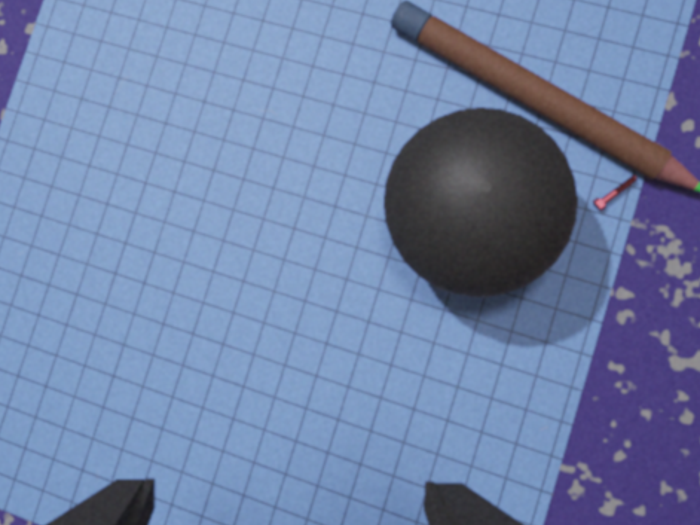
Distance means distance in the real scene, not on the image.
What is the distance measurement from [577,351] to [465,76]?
0.383ft

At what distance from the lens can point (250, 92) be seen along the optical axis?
1.041 feet

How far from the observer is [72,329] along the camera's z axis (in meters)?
0.317

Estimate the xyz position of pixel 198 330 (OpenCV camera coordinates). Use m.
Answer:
(-0.062, 0.028, 0.312)

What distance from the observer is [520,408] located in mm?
298

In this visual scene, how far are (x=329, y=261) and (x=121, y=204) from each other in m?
0.093

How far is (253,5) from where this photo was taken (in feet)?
1.050

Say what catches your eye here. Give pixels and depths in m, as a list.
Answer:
- ball [480,203]: 0.239 m
- bolt [613,194]: 0.297 m
- marker [541,95]: 0.294 m

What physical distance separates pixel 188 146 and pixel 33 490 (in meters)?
0.157

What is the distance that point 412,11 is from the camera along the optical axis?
30.1 cm

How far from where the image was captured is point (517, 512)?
29.5 cm

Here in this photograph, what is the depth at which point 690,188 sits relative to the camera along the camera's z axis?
0.955 feet

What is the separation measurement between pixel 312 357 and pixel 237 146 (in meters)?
0.093

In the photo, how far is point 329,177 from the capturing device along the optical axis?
12.26 inches

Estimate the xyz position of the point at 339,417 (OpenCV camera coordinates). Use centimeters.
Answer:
(-0.4, 6.1, 30.4)
